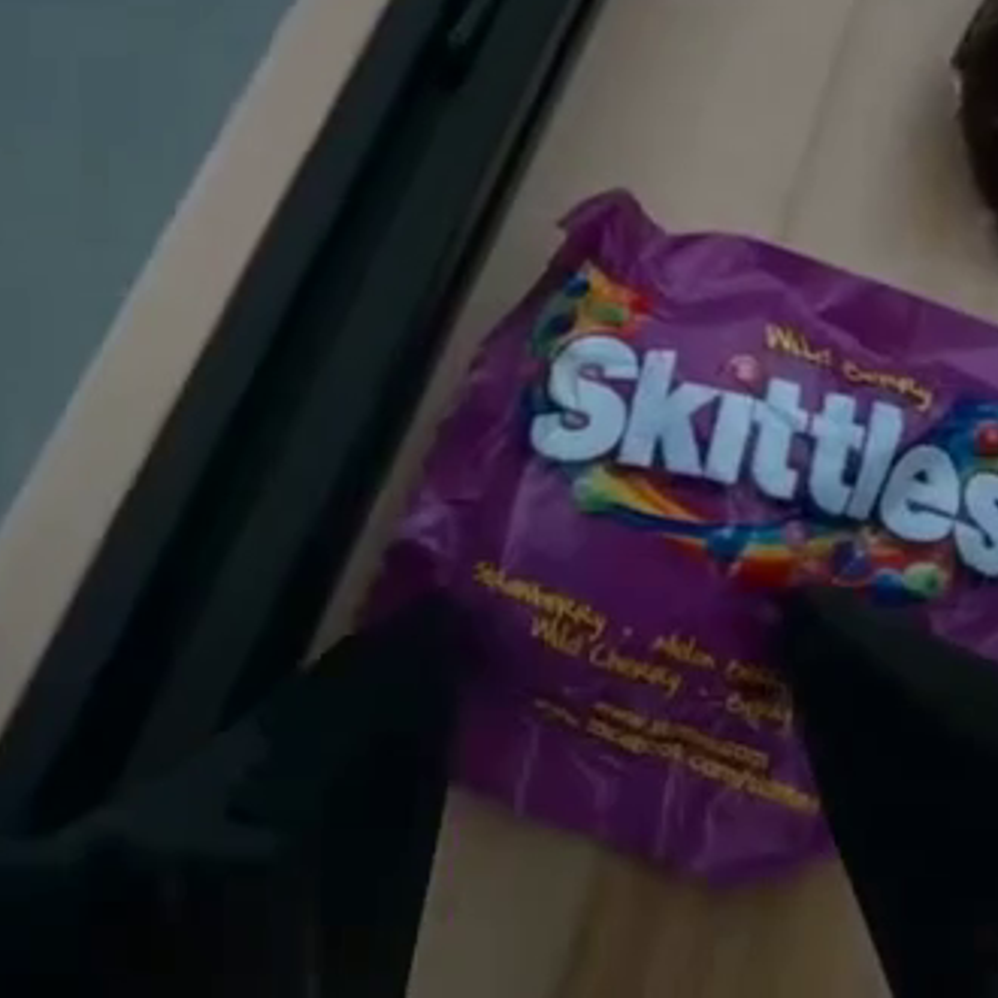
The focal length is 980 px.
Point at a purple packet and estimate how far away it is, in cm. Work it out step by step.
Location: (739, 427)
Endpoints: (659, 860), (870, 283)
Span in the image = sqrt((870 - 659)^2 + (860 - 283)^2) = 614 px
Actual span: about 6.9 cm
Depth = focal length * actual span / span in the image = 980 * 6.9 / 614 = 11.0 cm
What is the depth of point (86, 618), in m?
0.095
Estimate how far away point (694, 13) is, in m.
0.135
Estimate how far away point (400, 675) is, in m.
0.082
